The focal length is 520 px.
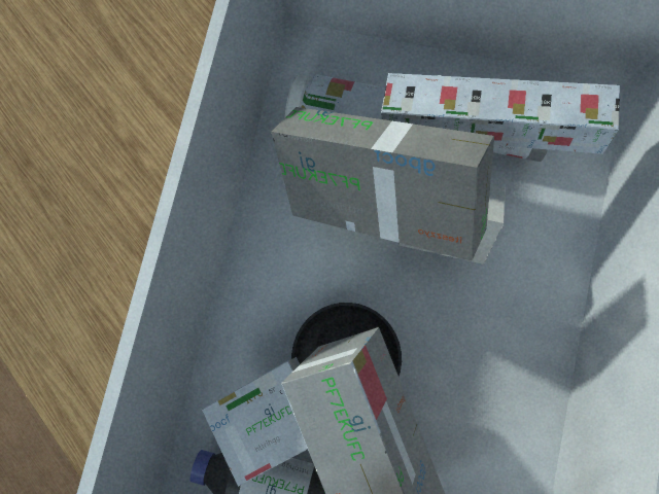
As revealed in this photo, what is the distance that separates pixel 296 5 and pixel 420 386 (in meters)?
0.42

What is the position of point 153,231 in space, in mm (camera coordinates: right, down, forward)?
(-134, -12, 398)

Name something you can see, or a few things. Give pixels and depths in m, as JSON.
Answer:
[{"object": "box", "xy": [256, 425], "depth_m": 0.451}, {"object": "bottle", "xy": [268, 483], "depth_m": 0.474}]

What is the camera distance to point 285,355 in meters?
0.54

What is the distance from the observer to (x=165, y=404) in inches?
19.12

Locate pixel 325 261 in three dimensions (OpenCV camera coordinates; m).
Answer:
(-0.004, 0.016, 0.554)

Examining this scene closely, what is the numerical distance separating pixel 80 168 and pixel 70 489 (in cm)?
113.9

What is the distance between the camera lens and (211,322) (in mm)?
553

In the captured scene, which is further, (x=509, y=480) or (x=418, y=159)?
(x=509, y=480)

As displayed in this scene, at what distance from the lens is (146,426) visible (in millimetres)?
451

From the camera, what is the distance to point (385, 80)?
577 mm

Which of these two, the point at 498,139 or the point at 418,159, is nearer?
the point at 418,159

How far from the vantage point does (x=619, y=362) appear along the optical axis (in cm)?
43.7

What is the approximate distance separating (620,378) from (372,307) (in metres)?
0.23

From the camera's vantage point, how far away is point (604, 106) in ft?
1.37

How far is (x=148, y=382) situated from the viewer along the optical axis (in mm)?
433

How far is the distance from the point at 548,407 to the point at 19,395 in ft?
4.62
